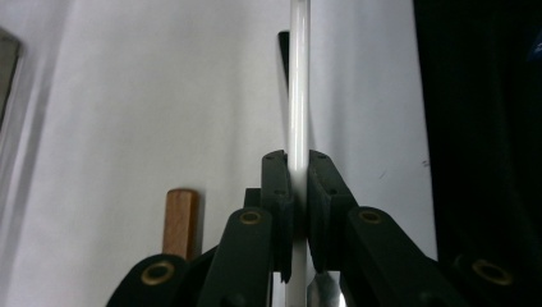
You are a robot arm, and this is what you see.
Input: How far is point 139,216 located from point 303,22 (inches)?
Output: 5.0
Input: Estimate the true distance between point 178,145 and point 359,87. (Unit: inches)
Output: 4.2
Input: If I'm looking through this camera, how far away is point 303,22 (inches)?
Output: 3.8
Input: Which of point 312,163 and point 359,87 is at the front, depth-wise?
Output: point 312,163
